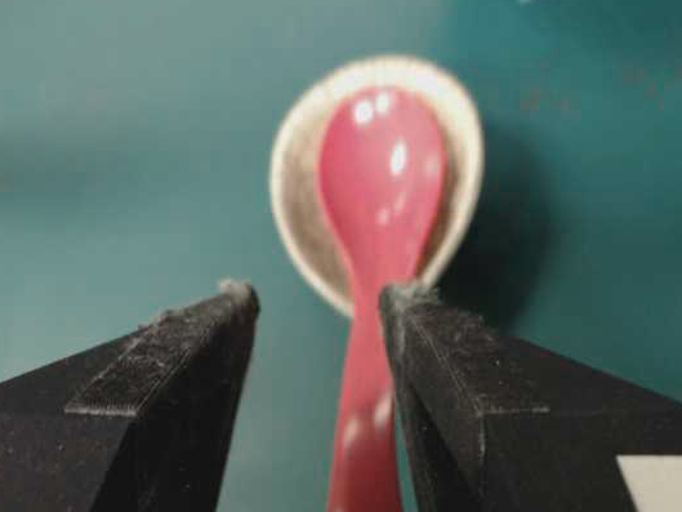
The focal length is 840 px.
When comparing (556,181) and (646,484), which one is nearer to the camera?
(646,484)

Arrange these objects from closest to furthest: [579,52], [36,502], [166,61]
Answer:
[36,502], [579,52], [166,61]

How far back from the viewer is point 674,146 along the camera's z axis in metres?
0.25

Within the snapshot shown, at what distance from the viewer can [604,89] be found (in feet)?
0.88

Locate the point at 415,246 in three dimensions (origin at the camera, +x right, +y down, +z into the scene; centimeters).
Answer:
(2.0, -0.2, 22.8)

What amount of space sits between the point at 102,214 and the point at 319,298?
10.0 cm

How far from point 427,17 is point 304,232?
11.4cm

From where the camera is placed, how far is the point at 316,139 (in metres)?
0.26

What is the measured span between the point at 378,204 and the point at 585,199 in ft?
0.20

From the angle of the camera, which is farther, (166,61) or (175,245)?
(166,61)

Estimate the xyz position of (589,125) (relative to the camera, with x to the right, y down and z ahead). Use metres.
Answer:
(0.077, -0.040, 0.262)

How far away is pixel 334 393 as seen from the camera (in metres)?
0.24

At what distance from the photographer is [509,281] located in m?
0.24

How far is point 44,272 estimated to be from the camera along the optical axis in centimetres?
30.2

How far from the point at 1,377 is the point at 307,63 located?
0.16m

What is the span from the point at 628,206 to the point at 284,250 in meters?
0.11

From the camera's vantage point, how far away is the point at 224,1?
35.5 cm

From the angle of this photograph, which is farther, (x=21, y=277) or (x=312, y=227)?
(x=21, y=277)

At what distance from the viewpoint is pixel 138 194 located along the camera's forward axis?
0.31m

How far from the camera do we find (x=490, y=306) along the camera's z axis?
0.24 m

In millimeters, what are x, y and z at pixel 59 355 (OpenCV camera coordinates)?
(-94, 33, 279)

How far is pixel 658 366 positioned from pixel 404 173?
0.09 metres

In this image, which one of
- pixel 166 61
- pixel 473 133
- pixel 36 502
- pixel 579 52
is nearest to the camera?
pixel 36 502
